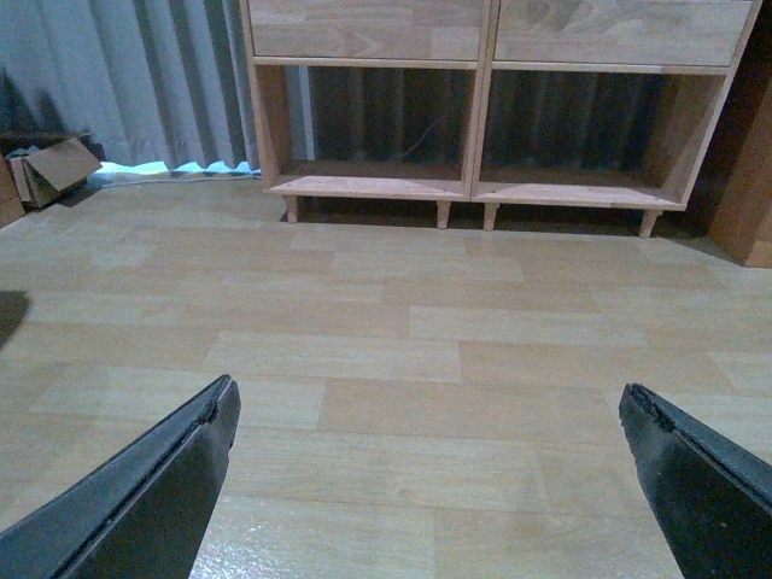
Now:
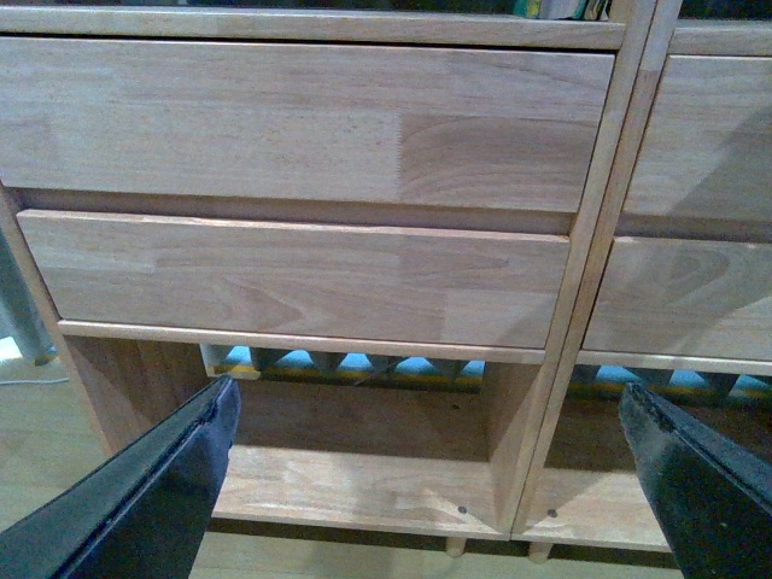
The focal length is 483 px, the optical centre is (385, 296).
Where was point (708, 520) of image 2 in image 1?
on the gripper
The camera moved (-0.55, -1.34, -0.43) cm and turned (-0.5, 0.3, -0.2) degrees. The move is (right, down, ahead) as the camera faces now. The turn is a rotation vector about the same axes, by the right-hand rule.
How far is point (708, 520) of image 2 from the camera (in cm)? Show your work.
In image 1: it moves with the camera, so can't triangulate
Depth by eye ≈ 7.7 cm
